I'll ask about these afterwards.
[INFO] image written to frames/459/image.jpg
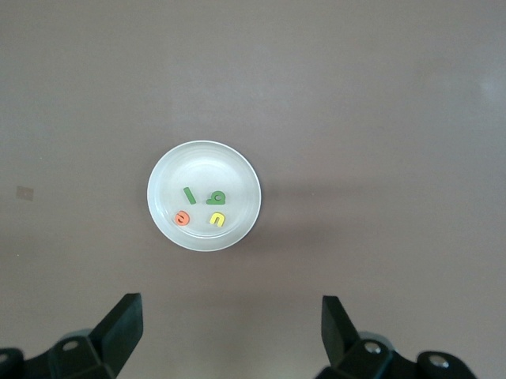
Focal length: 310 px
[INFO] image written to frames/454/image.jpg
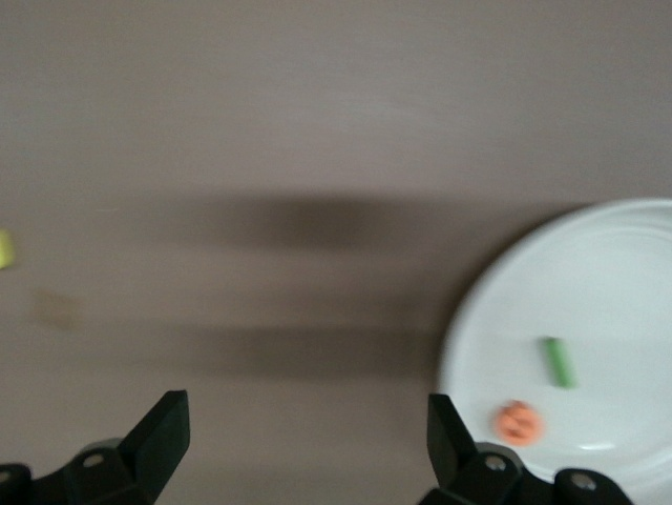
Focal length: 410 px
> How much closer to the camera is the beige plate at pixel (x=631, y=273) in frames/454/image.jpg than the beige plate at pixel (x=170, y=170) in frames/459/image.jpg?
31.6 cm.
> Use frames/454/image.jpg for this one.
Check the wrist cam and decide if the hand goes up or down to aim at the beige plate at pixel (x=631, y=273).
Up.
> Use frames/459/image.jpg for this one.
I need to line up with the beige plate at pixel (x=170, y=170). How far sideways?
13.5 cm to the left.
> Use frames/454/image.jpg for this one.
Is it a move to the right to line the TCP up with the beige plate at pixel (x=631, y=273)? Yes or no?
Yes.
